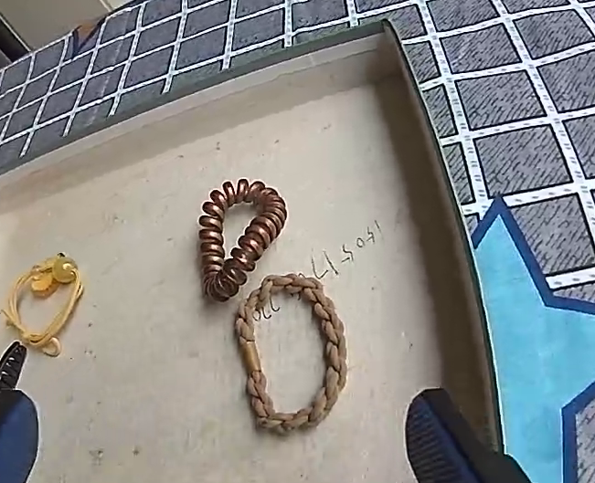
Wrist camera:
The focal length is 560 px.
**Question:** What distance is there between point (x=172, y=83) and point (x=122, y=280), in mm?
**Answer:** Around 154 mm, point to point.

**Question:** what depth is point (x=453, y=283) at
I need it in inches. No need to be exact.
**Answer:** It's roughly 8 in from the lens.

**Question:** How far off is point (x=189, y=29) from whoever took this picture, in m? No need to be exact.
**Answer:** 0.39 m from the camera.

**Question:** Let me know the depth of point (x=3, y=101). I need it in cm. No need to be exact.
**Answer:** 46 cm from the camera.

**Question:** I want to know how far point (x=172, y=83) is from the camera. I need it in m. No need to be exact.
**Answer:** Estimated at 0.35 m.

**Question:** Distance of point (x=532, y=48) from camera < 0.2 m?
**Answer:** No

